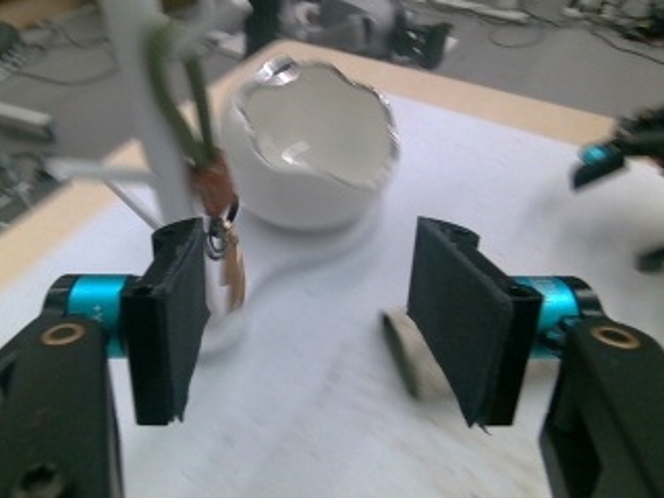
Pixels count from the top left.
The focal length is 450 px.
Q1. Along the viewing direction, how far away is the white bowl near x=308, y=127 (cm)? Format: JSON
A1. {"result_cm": 35.4}

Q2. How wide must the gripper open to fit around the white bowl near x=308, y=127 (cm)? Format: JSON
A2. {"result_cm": 12.5}

